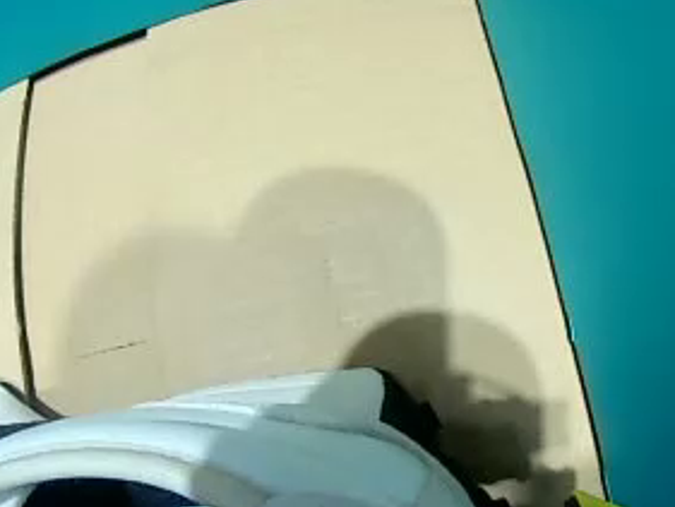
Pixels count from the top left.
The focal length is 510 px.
Depth reading at the spot at pixel [462, 188]? Tell me briefly. About 17.9 centimeters.
Depth reading at the spot at pixel [560, 303]? Tell me briefly. About 16.5 centimeters.
Depth reading at the spot at pixel [92, 450]? Tell me briefly. About 7.7 centimeters.
